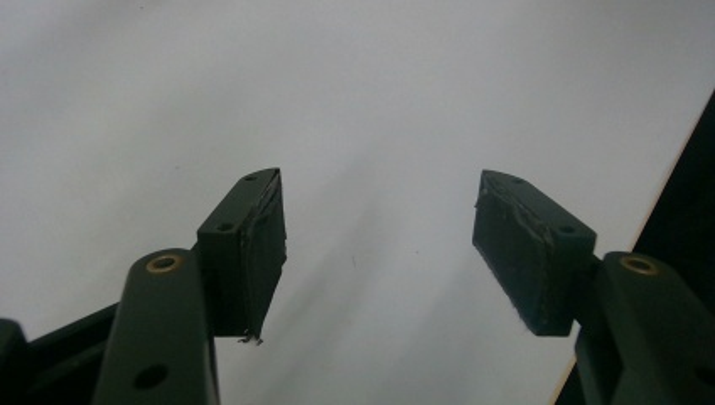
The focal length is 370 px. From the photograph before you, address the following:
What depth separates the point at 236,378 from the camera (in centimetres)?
14.5

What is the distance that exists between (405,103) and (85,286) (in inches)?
6.62

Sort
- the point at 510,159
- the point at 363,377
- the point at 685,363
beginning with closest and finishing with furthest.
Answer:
1. the point at 685,363
2. the point at 363,377
3. the point at 510,159

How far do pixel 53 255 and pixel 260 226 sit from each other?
0.125 meters

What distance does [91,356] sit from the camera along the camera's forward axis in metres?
0.064

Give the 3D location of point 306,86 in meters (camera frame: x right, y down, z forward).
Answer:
(-0.027, -0.060, 0.190)

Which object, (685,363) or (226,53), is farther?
(226,53)

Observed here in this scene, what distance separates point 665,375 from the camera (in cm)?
5.0

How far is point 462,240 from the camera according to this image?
172mm

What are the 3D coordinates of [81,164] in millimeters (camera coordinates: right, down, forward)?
(-126, -17, 166)

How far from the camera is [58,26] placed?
0.613 feet

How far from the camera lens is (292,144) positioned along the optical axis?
0.588 ft

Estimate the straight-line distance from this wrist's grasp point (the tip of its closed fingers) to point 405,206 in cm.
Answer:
7.0

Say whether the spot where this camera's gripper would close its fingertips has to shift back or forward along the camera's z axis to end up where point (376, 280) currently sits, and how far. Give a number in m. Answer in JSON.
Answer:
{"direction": "forward", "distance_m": 0.055}

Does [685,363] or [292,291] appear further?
[292,291]

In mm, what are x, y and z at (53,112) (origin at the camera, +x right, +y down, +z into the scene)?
(-145, -43, 172)

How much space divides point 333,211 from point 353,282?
0.110 feet

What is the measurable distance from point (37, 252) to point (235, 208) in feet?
0.419

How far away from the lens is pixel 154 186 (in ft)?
0.544

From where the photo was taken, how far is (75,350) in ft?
0.213

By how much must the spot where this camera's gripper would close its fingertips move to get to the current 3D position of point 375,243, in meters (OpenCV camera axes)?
(0.003, 0.023, 0.060)

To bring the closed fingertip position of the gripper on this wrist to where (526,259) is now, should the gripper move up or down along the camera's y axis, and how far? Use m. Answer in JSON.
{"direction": "down", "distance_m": 0.018}

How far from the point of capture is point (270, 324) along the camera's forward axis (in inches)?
5.99

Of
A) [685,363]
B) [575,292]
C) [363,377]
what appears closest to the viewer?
[685,363]

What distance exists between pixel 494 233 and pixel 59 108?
201 millimetres

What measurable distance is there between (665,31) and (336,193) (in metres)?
0.234

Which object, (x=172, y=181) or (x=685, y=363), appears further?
(x=172, y=181)
